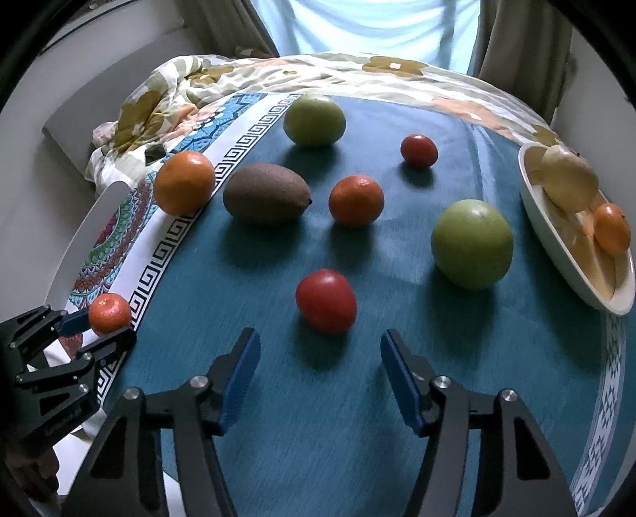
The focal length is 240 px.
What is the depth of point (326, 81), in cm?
70.0
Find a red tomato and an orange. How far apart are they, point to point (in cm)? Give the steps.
Red tomato: pixel (325, 298), depth: about 11.9 cm
Orange: pixel (356, 200), depth: about 14.2 cm
Gap across the image: about 6.0 cm
Depth gap = 14.2 - 11.9 = 2.3 cm
Total distance = sqrt(gap across the image^2 + depth gap^2) = sqrt(6.0^2 + 2.3^2) = 6.4 cm
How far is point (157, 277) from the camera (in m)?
0.165
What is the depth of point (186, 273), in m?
0.163
